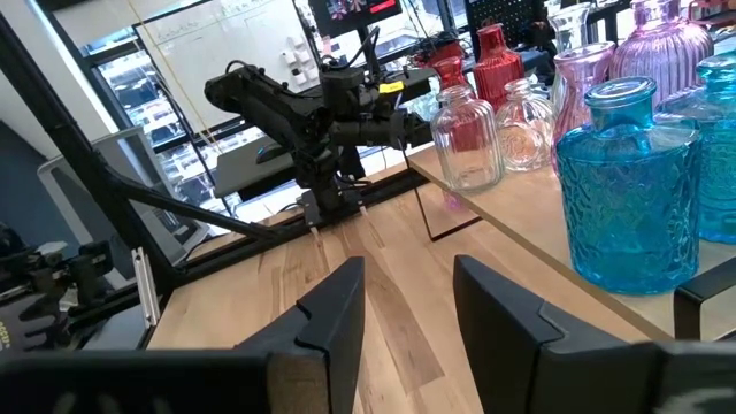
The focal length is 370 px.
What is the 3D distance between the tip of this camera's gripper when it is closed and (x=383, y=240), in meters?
0.531

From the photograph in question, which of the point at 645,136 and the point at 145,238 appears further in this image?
the point at 145,238

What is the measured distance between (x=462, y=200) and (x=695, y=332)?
228 millimetres

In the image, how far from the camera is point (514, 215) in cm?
31.0

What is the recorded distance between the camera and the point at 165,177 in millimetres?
1894

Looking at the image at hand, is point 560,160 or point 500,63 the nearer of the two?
point 560,160

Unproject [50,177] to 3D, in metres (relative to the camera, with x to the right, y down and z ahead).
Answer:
(-1.266, -0.116, 1.434)

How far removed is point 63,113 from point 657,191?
77.9 cm

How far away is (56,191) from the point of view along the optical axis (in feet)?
4.784

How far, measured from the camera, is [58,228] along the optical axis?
2.428 meters

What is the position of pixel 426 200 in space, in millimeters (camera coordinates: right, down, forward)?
(97, -13, 723)

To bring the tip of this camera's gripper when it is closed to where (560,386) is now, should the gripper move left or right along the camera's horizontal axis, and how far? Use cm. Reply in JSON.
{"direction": "right", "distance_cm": 1.7}

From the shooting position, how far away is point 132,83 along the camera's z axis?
117.95 inches

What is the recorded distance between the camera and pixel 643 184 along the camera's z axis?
17.6 cm

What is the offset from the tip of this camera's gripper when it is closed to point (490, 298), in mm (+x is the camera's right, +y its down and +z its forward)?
(13, 1, -31)

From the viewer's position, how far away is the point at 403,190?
79.1 centimetres

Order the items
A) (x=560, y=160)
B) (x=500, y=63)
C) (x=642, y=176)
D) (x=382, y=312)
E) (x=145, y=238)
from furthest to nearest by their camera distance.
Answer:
(x=145, y=238), (x=382, y=312), (x=500, y=63), (x=560, y=160), (x=642, y=176)

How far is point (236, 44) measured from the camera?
2.957 metres

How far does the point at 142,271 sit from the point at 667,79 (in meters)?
0.793

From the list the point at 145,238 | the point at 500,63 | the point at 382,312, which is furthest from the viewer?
the point at 145,238

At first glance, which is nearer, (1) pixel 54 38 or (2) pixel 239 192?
(2) pixel 239 192

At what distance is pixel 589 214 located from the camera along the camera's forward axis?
7.86 inches

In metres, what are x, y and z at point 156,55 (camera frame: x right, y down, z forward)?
(-1.721, -1.191, 2.905)

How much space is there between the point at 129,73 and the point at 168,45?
1.364ft

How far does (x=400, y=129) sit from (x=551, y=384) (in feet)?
1.682

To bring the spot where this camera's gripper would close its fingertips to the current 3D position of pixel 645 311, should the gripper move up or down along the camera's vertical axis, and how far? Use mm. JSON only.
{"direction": "down", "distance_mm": 35}

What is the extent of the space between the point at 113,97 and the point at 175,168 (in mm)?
721
